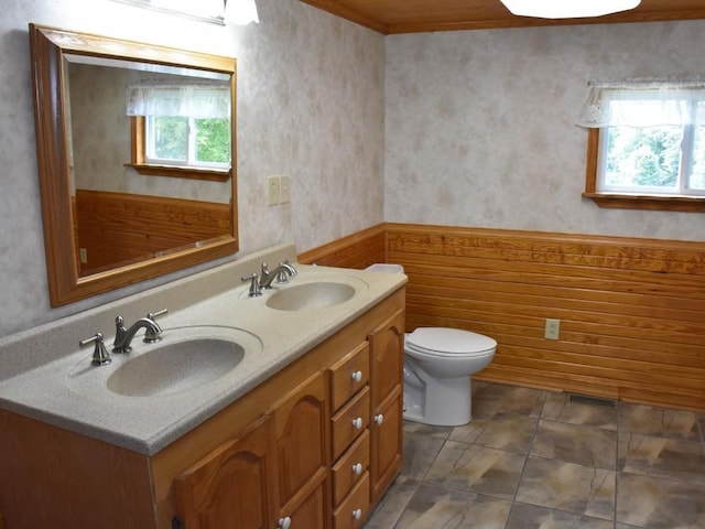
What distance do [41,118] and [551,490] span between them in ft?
7.52

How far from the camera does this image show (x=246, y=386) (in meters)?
1.55

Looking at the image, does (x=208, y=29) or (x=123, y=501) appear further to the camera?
(x=208, y=29)

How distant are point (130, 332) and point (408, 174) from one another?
2.39 meters

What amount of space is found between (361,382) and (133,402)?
3.18 ft

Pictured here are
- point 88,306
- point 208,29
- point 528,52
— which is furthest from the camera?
point 528,52

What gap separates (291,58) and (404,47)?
114 cm

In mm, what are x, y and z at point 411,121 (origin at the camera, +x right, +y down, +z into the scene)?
(333, -807, 3762)

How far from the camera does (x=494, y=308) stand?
12.3 feet

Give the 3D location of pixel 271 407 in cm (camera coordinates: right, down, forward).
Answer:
(-21, 36, 170)

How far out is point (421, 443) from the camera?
3.09 metres

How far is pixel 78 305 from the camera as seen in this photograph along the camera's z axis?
1.78 m

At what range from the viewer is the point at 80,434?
53.4 inches

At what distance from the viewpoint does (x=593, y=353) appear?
3.59 meters

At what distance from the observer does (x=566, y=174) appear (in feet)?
11.5

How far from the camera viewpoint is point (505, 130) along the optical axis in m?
3.58

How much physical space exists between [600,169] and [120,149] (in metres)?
2.51

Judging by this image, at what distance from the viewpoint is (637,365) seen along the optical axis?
351 centimetres

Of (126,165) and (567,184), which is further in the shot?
(567,184)

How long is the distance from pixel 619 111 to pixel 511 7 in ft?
5.37

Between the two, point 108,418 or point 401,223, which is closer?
point 108,418

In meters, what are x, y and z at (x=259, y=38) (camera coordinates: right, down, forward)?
(-0.35, -0.86, 2.52)

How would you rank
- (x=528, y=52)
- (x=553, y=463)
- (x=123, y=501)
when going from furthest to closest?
(x=528, y=52) → (x=553, y=463) → (x=123, y=501)
